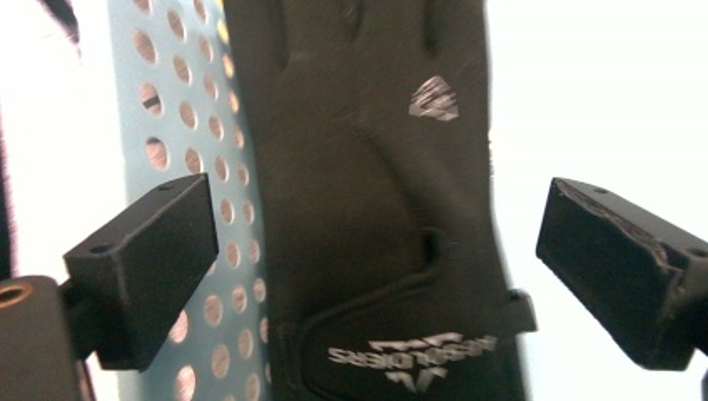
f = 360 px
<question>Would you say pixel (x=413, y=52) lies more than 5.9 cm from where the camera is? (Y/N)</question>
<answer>Y</answer>
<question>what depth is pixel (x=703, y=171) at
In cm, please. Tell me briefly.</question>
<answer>Close to 13.6 cm.</answer>
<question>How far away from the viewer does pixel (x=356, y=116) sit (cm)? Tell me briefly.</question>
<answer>Maybe 11.5 cm.</answer>
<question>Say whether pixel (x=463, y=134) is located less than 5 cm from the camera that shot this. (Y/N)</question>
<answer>N</answer>
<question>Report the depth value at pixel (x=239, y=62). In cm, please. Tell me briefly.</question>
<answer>Roughly 13.0 cm.</answer>
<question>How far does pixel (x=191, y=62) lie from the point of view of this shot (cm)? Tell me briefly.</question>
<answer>Looks like 11.4 cm.</answer>
